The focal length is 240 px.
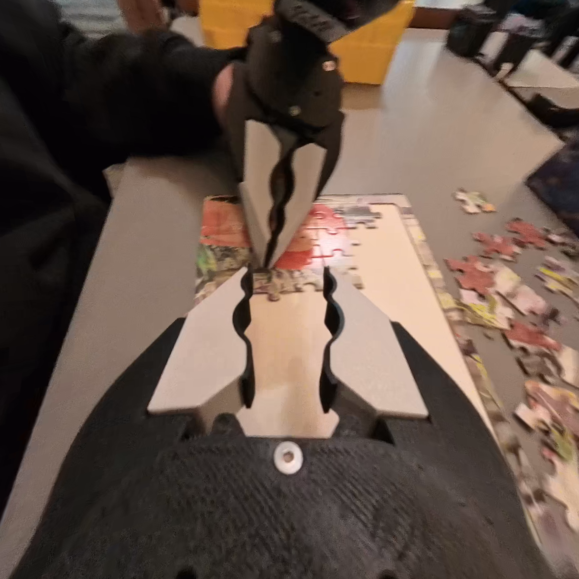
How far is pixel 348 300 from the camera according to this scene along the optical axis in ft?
0.338

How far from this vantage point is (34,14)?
0.687 feet

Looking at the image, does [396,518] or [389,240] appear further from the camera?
[389,240]

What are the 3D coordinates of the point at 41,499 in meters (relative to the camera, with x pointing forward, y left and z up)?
(0.131, 0.134, -0.114)

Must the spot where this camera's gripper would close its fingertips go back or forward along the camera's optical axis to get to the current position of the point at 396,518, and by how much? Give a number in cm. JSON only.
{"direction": "back", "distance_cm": 11.1}

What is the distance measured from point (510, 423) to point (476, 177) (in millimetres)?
273

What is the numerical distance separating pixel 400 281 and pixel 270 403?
0.148 meters

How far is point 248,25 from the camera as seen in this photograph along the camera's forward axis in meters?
0.337

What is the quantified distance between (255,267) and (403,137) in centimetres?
28.5

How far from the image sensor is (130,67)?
0.229m

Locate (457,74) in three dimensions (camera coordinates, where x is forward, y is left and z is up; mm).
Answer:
(440, -304, 390)

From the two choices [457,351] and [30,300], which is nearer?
[30,300]

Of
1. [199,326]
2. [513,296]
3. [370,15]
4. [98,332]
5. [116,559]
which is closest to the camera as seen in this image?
[116,559]

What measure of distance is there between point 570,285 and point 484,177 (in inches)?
6.00

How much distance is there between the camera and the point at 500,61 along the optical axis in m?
0.449

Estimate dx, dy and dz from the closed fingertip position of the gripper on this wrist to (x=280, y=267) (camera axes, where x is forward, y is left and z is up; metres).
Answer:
(0.062, 0.008, 0.005)

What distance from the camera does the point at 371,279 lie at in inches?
8.42

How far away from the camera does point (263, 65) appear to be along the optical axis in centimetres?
15.8

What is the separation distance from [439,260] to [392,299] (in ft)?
0.229

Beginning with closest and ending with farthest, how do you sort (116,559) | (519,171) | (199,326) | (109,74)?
(116,559) → (199,326) → (109,74) → (519,171)

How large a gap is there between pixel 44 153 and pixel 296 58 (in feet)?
0.669

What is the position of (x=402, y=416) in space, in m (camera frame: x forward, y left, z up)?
(0.062, -0.029, -0.032)

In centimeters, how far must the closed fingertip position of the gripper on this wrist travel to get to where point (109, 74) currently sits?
27.3

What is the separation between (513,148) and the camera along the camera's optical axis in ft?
1.084

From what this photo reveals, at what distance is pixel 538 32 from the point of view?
41.2 cm

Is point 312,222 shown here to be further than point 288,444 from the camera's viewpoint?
Yes

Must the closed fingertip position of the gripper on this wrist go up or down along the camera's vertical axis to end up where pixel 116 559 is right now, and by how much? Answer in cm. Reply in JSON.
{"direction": "down", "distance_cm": 5.7}
